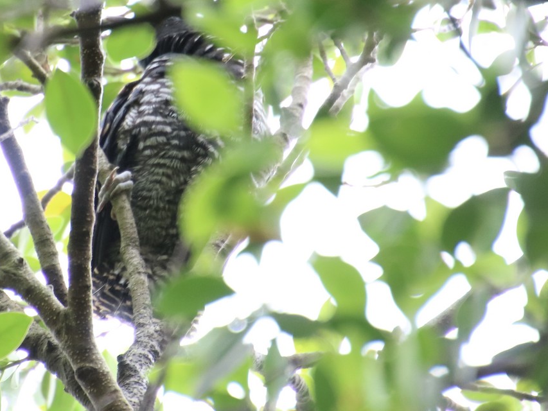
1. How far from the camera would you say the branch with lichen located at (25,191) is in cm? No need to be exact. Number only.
92
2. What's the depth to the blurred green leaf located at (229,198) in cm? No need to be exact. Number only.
49
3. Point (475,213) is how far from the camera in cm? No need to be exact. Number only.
51
